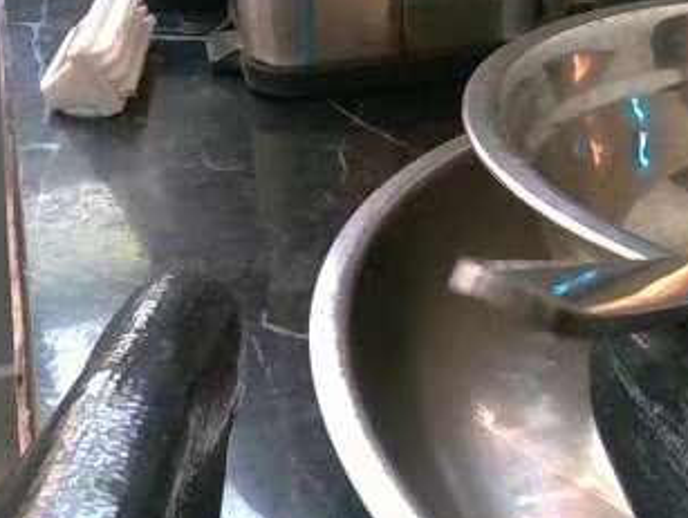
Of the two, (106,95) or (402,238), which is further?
(106,95)

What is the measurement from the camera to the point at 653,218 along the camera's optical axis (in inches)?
7.72

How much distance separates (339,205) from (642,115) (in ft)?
0.284

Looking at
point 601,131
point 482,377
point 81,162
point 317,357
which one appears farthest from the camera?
point 81,162

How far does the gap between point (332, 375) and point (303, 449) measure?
1.49 inches

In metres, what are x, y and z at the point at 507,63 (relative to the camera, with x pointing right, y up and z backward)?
(0.033, 0.039, -0.182)

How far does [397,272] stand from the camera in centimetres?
17.2

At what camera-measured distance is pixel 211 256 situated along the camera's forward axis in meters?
0.234

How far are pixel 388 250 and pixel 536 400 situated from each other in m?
0.039

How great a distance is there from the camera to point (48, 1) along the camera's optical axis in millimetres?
430

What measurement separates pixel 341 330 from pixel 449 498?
3.1 centimetres

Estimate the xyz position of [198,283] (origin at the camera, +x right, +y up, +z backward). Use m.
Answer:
(-0.015, -0.003, -0.094)

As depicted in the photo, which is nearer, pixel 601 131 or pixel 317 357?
pixel 317 357

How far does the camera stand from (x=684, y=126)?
20.4 centimetres

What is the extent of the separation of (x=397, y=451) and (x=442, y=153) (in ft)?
0.267

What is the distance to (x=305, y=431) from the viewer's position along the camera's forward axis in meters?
0.173

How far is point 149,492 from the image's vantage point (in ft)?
0.204

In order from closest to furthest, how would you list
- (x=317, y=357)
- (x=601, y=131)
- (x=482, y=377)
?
(x=317, y=357), (x=482, y=377), (x=601, y=131)

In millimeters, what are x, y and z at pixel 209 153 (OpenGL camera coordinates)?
(-43, 34, -290)

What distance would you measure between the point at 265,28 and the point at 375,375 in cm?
20.2

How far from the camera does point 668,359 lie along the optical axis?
8.2 cm

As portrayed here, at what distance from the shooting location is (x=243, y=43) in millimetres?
331

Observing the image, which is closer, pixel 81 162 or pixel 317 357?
pixel 317 357
